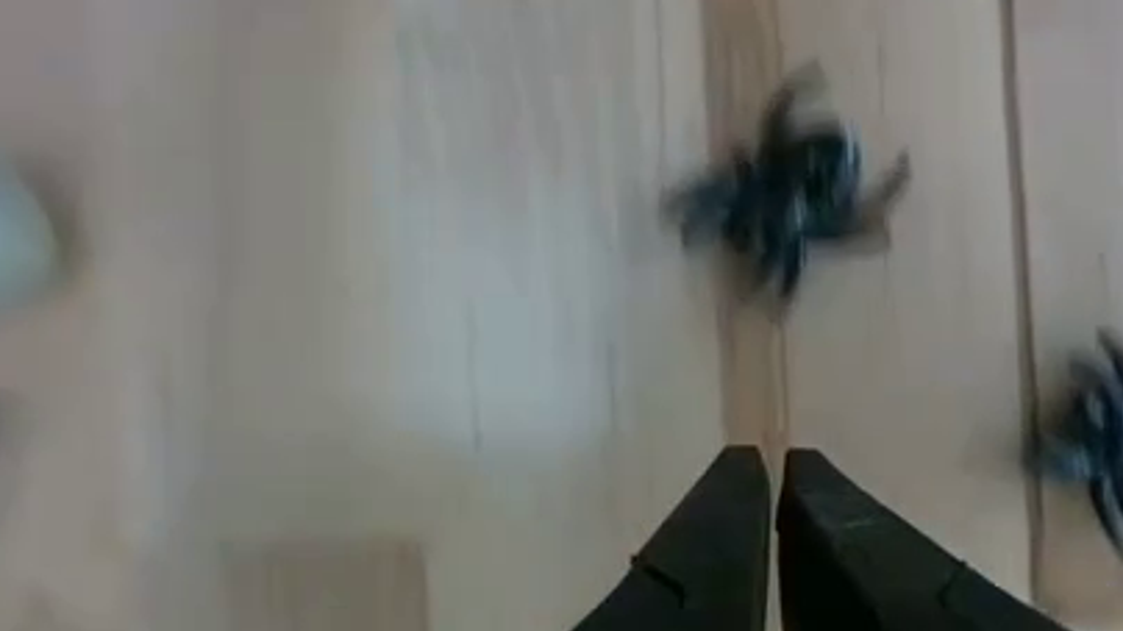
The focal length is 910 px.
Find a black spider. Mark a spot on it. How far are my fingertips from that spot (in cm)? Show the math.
Where the fingertips would meet: at (786, 501), depth ≈ 10.9 cm
Black spider: at (774, 193), depth ≈ 12.9 cm
Forward = object depth - fingertip depth = 12.9 - 10.9 = 2.0 cm
Right of the fingertips ≈ 0.0 cm
Down from the fingertips ≈ -4.0 cm
Straight-line distance = sqrt(forward^2 + right^2 + down^2) = sqrt(2.0^2 + 0.0^2 + (-4.0)^2) = 4.5 cm
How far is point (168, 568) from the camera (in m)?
0.127
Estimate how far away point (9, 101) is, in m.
0.126
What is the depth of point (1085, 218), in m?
0.130
